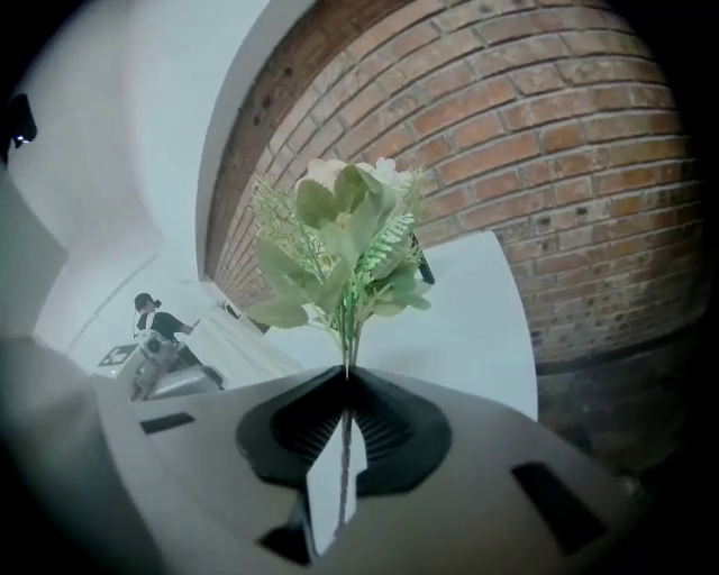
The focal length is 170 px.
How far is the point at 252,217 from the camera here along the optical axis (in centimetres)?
69.1

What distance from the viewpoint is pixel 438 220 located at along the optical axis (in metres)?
0.38

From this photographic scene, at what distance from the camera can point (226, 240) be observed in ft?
3.17

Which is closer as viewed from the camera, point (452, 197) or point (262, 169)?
point (452, 197)

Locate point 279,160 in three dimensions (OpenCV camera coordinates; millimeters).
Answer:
(-236, -409, 446)

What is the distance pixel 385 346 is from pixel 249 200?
0.77 m

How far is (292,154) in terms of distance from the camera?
16.45 inches

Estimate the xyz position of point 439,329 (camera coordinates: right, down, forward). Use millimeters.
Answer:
(136, 67, 244)

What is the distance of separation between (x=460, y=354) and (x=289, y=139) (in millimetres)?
646

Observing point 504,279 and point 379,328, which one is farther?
point 379,328

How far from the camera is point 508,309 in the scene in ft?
0.62

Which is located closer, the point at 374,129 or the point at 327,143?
the point at 374,129

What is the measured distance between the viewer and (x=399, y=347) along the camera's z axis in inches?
10.49

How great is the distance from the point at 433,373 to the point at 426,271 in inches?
7.41

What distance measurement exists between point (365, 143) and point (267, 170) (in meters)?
0.37

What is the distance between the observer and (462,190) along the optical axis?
312 millimetres

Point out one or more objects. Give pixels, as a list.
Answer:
- flowers (343, 253)

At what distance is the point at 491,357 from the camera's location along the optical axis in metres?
0.16
